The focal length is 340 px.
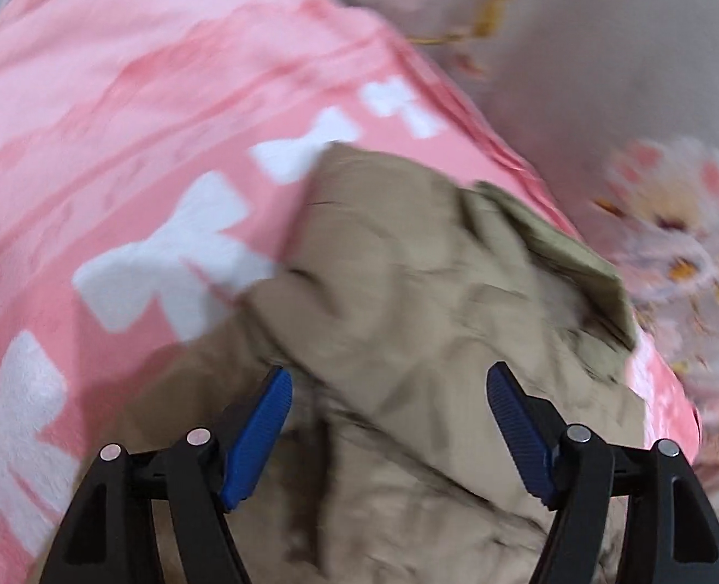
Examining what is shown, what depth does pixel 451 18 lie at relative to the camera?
28.5 cm

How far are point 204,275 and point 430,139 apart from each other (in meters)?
0.28

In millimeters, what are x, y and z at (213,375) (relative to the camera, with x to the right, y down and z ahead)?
(-63, 36, 131)

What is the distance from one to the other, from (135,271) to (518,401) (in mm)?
179

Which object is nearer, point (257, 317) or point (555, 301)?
point (257, 317)

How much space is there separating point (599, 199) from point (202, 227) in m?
0.46

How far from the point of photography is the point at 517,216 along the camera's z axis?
0.27 m

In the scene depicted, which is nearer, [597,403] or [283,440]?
[283,440]

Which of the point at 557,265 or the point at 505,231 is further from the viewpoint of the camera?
the point at 557,265

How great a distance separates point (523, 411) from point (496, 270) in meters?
0.18

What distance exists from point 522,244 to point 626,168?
0.649 ft

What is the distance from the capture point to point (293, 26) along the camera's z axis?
0.25 meters

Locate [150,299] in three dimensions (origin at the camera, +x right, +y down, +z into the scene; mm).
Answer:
(-107, 5, 148)

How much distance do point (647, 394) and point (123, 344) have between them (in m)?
0.74

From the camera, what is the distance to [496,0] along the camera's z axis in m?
0.24

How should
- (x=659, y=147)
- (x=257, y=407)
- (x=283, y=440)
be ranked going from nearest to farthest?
(x=257, y=407), (x=283, y=440), (x=659, y=147)

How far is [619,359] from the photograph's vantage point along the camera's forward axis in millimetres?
287

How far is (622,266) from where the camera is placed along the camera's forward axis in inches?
16.86

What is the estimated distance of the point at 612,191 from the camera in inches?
13.08

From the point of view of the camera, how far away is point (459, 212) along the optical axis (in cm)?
27.3

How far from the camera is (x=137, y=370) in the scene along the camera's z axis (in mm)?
132

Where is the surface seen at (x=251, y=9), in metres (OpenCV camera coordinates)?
(-0.103, -0.244, 0.206)

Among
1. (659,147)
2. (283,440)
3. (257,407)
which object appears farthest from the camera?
(659,147)
